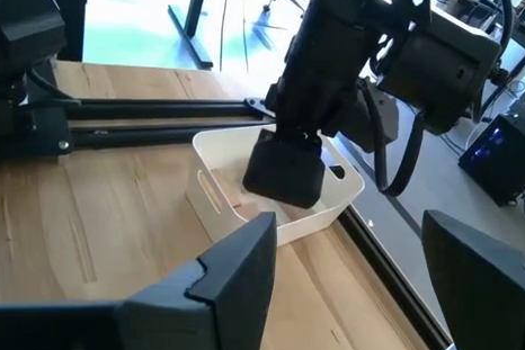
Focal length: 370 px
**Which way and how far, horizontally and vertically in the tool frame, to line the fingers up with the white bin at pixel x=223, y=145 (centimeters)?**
left: 13.4 cm and down: 9.0 cm

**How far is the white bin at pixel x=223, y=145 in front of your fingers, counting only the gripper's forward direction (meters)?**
around 0.358 m

